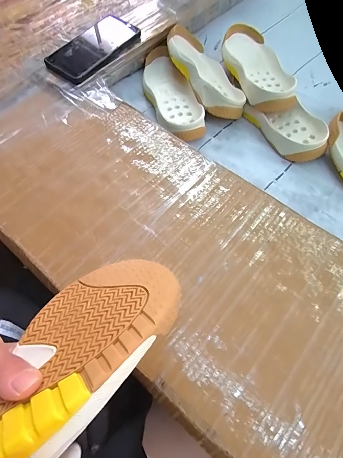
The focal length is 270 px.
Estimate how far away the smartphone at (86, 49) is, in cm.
47.0
